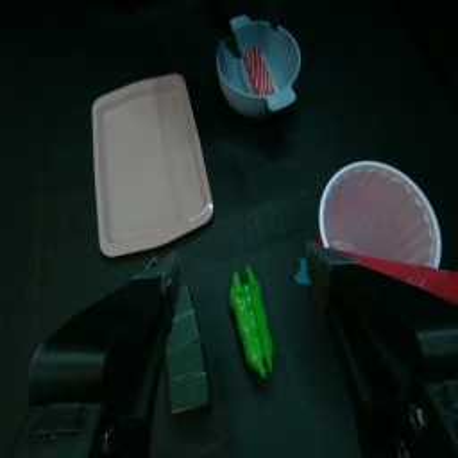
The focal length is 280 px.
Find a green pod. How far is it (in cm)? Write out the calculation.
Position in the image: (251, 322)
Endpoints: (236, 327), (268, 320)
Span in pixels = √((268 − 236)² + (327 − 320)²) = 33 px
Real span ≈ 3.4 cm
Depth = focal length × real span ÷ span in pixels = 280 × 3.4 ÷ 33 = 28.8 cm
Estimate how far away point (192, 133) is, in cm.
42.3
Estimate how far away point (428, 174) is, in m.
0.393
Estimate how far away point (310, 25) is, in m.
0.521
